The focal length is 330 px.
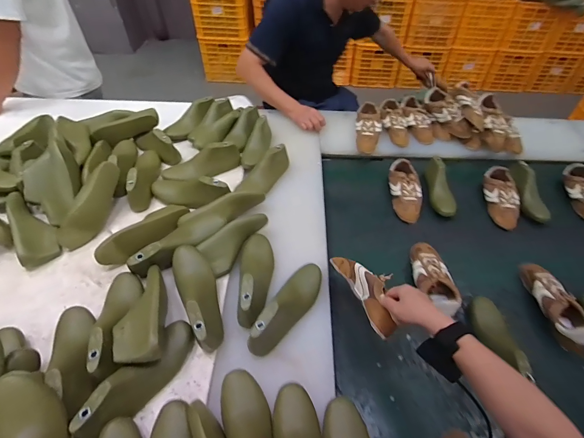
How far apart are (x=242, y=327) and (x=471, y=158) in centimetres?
98.6

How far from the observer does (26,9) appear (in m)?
1.14

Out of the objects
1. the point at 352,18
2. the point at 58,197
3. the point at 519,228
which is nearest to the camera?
the point at 58,197

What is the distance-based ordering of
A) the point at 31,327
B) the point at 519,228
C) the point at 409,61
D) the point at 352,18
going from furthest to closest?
the point at 409,61, the point at 352,18, the point at 519,228, the point at 31,327

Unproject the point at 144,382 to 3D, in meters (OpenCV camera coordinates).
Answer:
(-0.253, 0.284, 0.598)

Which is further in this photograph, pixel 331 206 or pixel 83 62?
pixel 83 62

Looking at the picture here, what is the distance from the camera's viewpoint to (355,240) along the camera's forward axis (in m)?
0.96

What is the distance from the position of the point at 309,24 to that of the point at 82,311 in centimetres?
117.4

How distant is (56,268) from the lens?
0.82 m

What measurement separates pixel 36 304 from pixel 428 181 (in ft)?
3.49

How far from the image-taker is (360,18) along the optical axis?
52.85 inches

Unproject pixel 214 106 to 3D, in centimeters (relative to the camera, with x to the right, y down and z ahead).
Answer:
(-26.2, -38.5, 115.8)

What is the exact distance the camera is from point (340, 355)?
699 millimetres

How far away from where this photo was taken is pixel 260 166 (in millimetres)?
969

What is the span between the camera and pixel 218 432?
0.54 meters

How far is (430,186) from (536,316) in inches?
17.53

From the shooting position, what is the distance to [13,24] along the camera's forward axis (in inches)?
43.36

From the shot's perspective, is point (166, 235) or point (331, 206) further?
point (331, 206)

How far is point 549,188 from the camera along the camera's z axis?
1028mm

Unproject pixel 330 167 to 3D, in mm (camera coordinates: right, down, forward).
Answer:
(134, -174, 1124)

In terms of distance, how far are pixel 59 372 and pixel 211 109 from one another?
2.813 feet

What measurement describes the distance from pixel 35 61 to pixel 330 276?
1.29m

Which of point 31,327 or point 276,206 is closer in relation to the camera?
point 31,327
